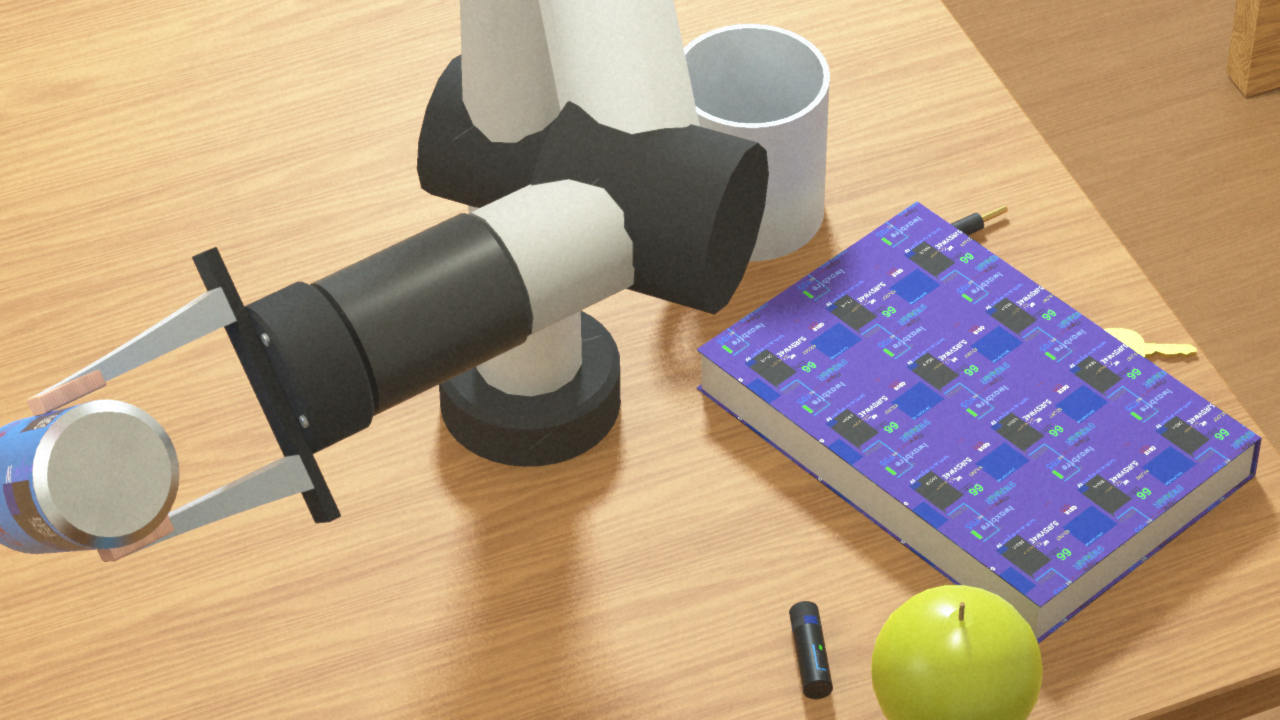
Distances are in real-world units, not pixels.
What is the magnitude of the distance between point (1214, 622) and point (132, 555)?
52.7 centimetres

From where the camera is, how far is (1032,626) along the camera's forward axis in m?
1.75

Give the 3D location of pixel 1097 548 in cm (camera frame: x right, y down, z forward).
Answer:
(22.0, 9.0, 176.0)

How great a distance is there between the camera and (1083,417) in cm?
182.1

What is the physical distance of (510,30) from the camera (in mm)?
1660

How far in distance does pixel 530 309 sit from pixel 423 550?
16.01 inches

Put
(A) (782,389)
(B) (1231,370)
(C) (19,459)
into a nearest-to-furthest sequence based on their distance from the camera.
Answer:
(C) (19,459)
(A) (782,389)
(B) (1231,370)

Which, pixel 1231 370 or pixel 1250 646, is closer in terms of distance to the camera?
pixel 1250 646

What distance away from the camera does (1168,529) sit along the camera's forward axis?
1.80m

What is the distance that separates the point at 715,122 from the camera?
6.163 ft

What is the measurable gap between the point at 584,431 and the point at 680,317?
11.3 centimetres

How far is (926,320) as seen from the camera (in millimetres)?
1869

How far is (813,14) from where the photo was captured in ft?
6.84

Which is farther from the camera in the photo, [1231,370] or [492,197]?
[1231,370]

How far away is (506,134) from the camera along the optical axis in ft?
5.59

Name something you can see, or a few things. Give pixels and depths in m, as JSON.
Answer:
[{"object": "battery", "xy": [810, 650], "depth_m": 1.735}]

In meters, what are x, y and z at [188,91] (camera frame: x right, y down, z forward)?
(-0.251, -0.149, 2.041)

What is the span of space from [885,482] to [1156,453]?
135 millimetres
